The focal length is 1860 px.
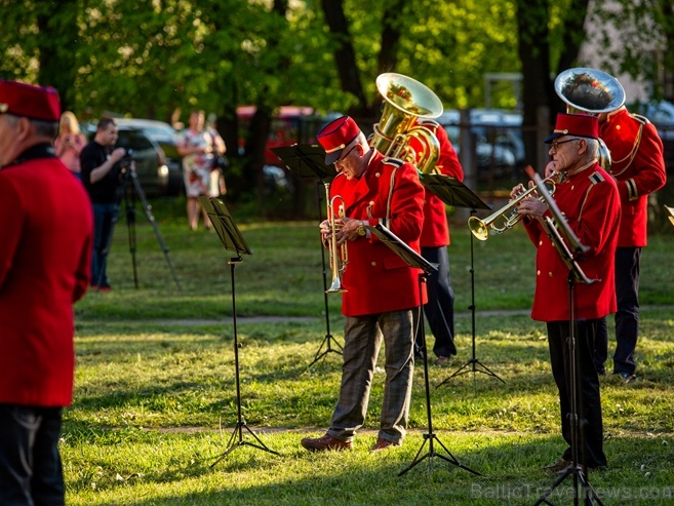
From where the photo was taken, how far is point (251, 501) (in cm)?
990

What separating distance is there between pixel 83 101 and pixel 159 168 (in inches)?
372

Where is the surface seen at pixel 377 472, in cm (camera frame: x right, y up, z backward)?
(23, -126, -1062)

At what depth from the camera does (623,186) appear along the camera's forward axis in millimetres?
14123

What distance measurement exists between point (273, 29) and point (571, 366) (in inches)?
1051

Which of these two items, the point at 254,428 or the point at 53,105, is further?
the point at 254,428

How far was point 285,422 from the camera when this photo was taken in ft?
42.5

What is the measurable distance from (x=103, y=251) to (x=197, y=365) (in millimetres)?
7424

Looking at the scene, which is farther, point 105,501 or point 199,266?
point 199,266

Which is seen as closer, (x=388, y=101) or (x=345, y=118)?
(x=345, y=118)

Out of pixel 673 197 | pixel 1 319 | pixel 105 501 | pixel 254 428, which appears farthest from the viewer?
pixel 673 197

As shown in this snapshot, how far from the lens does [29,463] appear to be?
723cm

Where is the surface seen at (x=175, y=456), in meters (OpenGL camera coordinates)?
(-0.99, -1.25, -11.40)

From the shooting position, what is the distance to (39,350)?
705 cm

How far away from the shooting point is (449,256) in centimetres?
2865

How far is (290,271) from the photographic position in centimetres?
2643

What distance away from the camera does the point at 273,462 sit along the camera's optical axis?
1111 centimetres

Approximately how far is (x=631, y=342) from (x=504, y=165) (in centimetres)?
2526

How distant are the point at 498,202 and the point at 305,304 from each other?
15.9 metres

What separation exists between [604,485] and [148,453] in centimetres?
301

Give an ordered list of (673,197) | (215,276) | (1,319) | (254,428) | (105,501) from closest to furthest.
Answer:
(1,319), (105,501), (254,428), (215,276), (673,197)

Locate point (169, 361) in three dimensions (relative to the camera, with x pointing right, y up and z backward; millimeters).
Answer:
(-1467, -954, -16284)

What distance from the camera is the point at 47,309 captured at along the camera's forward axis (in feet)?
23.2
